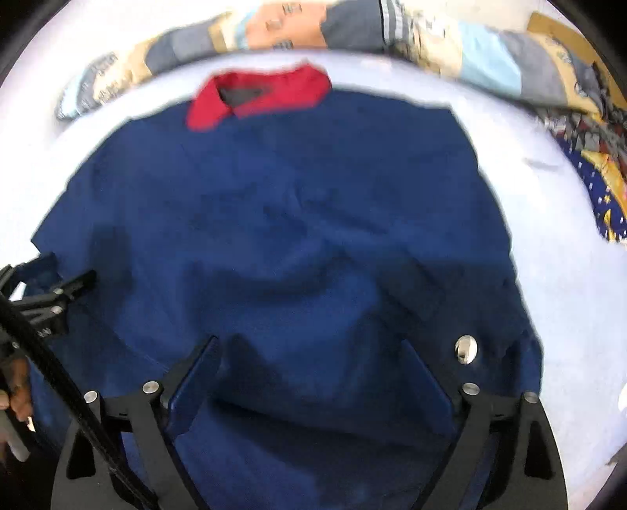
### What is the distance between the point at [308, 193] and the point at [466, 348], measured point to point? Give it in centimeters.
13.4 centimeters

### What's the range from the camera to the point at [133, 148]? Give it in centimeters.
20.3 centimeters

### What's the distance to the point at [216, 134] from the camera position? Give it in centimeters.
18.1 centimeters

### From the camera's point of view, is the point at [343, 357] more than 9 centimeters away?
yes

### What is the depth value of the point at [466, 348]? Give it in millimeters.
105 millimeters

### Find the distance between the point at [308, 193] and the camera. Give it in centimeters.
15.3 centimeters

